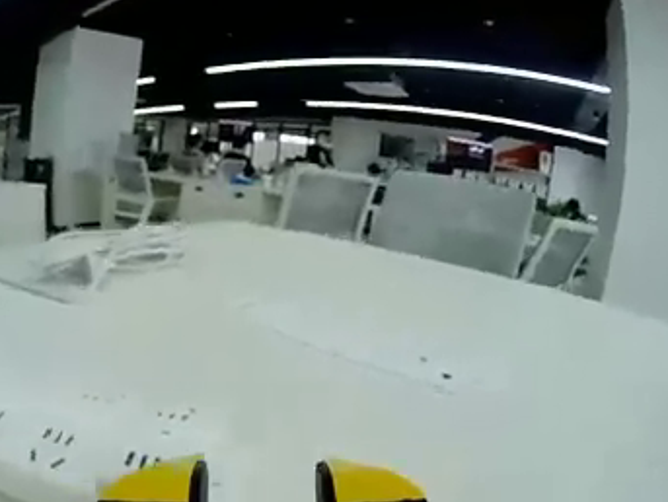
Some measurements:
### What distance separates the desk at x=462, y=464 from the white power strip at x=43, y=440? Measure in millimetres. Answer in JSON.
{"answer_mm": 244}

### So which is further, the desk at x=462, y=464 or the white power strip at x=43, y=440? Answer in JSON.
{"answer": "desk"}

### Does the spot at pixel x=612, y=195 appear deeper in the image than the spot at pixel x=185, y=485? Answer in JSON.
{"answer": true}

